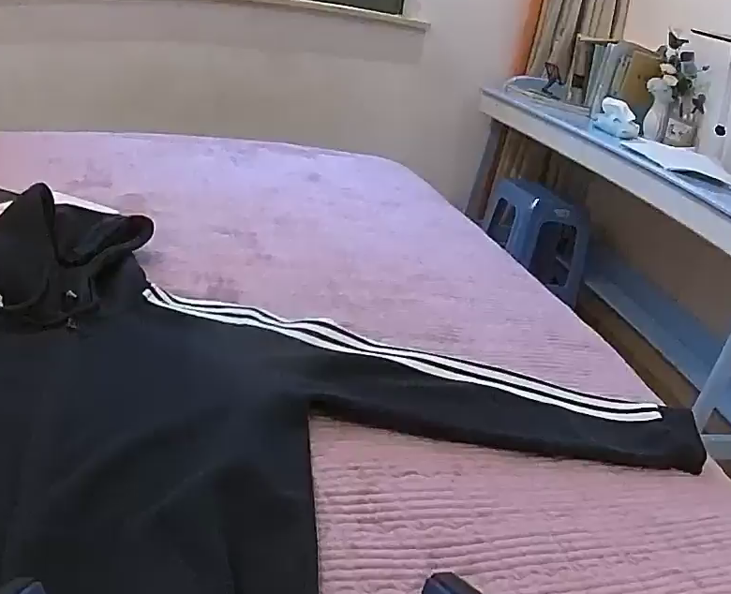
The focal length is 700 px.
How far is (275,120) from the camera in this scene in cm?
238.5

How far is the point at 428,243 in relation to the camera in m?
1.256

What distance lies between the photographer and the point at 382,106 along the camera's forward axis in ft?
8.144

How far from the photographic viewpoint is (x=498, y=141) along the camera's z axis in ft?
8.436

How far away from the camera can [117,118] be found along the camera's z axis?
7.274ft

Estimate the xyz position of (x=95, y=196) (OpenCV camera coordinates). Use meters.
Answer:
(-0.473, -0.191, 1.177)

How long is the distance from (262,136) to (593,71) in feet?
4.062

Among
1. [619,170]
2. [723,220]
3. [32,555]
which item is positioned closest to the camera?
[32,555]

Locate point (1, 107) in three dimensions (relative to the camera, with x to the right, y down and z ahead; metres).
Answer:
(-1.188, -0.690, 2.083)

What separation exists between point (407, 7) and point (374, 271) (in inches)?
66.36

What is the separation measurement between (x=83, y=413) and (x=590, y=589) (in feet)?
1.580

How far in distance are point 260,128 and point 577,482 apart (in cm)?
195.6

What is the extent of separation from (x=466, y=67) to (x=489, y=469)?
2141mm

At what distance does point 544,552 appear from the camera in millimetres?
563

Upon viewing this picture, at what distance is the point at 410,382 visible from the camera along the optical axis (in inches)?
29.74

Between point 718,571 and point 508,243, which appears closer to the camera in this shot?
point 718,571

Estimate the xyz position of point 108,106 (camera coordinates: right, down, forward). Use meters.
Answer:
(-0.836, -0.670, 2.196)

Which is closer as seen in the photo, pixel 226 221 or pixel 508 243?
pixel 226 221

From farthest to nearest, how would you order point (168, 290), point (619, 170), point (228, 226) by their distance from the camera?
point (619, 170) > point (228, 226) > point (168, 290)

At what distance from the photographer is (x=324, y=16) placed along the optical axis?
2.321m

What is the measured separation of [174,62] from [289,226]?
1343 mm

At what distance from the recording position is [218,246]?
41.10 inches

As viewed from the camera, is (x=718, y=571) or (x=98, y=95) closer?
(x=718, y=571)
